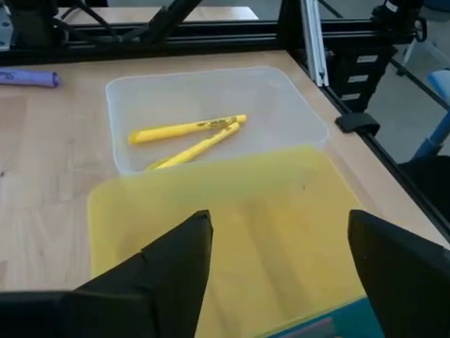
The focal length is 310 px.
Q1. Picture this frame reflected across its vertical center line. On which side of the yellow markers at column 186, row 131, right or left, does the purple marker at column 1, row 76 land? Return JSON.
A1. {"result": "right"}

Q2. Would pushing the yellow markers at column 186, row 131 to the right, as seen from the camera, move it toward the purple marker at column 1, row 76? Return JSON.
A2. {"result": "no"}

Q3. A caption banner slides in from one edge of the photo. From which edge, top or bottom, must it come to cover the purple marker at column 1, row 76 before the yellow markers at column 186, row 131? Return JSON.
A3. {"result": "top"}

